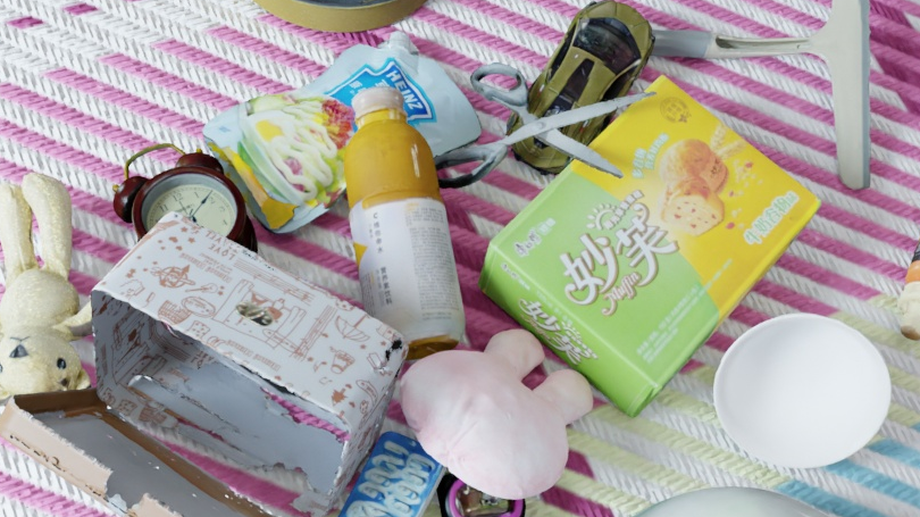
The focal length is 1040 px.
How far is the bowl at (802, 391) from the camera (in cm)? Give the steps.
Edges: (713, 391), (892, 391)
True span ≈ 12.8 cm
Apparent span = 892 - 713 = 179 px
Distance = focal length * true span / apparent span = 1040 * 12.8 / 179 = 74.4 cm
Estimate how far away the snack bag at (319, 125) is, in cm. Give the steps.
Edges: (239, 189), (454, 83)
True span ≈ 18.0 cm
Apparent span = sqrt((454 - 239)^2 + (189 - 83)^2) = 240 px
Distance = focal length * true span / apparent span = 1040 * 18.0 / 240 = 78.0 cm
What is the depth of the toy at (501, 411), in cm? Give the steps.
Edges: (399, 404), (592, 404)
True span ≈ 12.9 cm
Apparent span = 592 - 399 = 193 px
Distance = focal length * true span / apparent span = 1040 * 12.9 / 193 = 69.5 cm
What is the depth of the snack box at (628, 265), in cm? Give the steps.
Edges: (740, 136), (552, 350)
True span ≈ 21.0 cm
Apparent span = sqrt((740 - 552)^2 + (350 - 136)^2) = 285 px
Distance = focal length * true span / apparent span = 1040 * 21.0 / 285 = 76.6 cm
